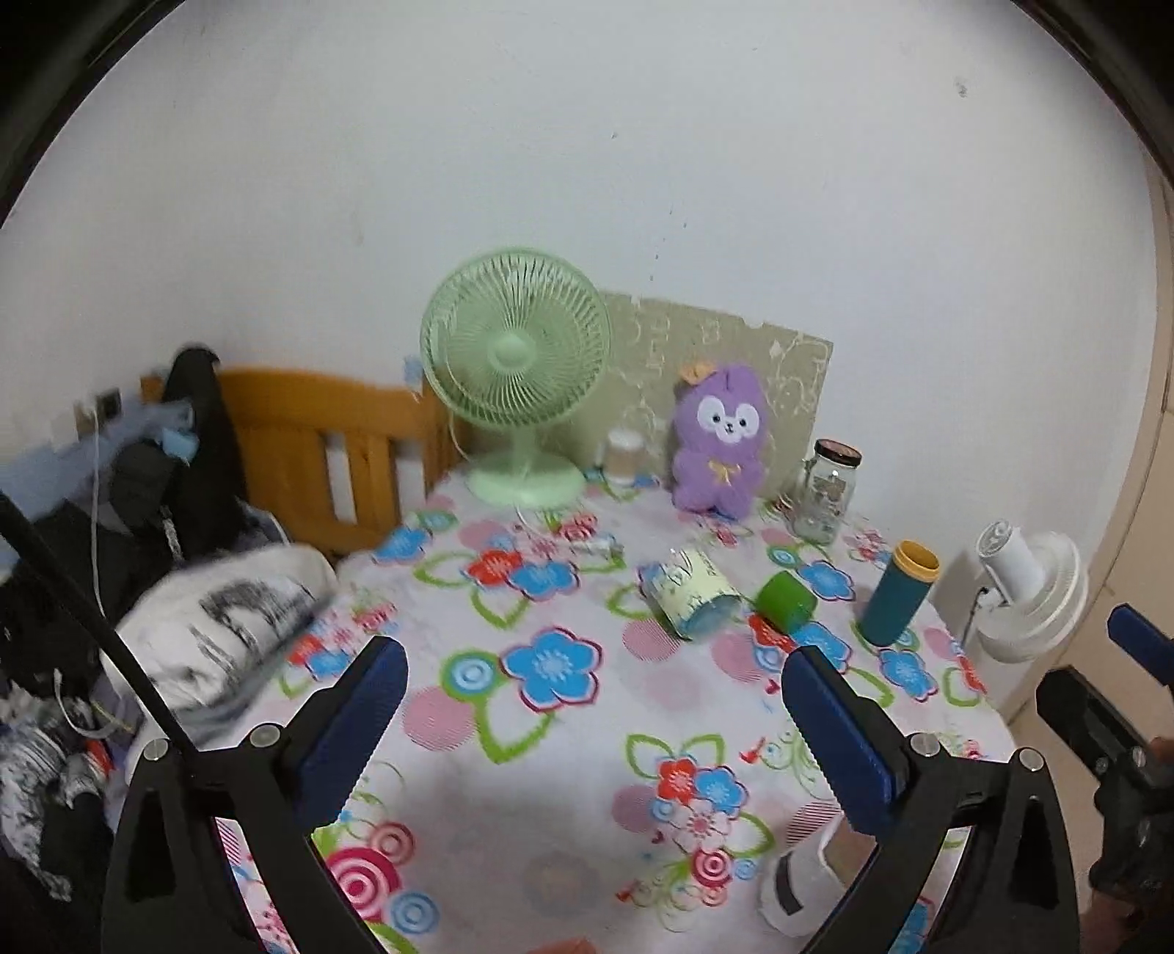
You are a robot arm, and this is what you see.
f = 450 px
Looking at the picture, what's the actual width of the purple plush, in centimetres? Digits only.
12.4
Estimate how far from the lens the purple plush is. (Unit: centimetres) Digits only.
60.7
